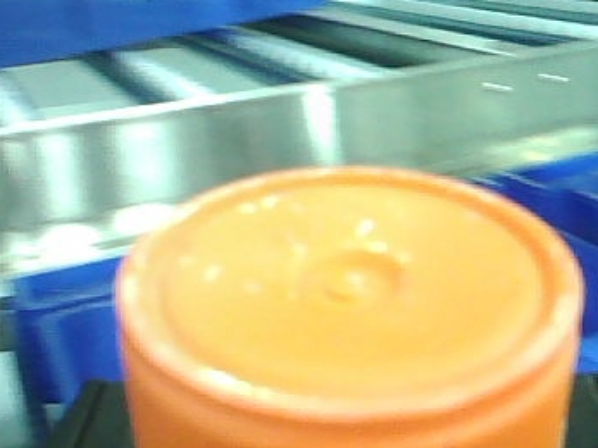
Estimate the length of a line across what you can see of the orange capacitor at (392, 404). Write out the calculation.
Actual size ≈ 4.2 cm
Endpoints: (128, 404), (569, 404)
Size in the image = 569 − 128 = 441 px
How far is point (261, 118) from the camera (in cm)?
65.2
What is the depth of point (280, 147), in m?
0.665
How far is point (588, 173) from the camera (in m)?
1.601
